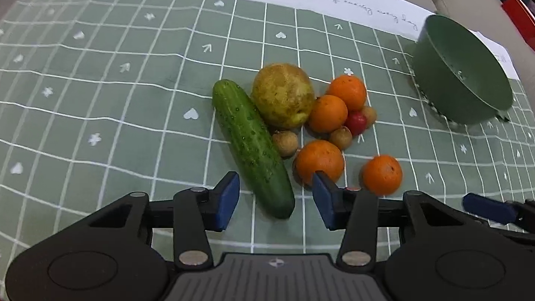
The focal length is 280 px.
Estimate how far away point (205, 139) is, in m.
0.268
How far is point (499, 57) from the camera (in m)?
0.559
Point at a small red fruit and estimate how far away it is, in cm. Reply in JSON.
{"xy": [356, 122], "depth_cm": 29.5}
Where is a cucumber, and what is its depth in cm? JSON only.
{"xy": [263, 171], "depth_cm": 23.1}
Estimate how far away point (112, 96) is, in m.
0.266
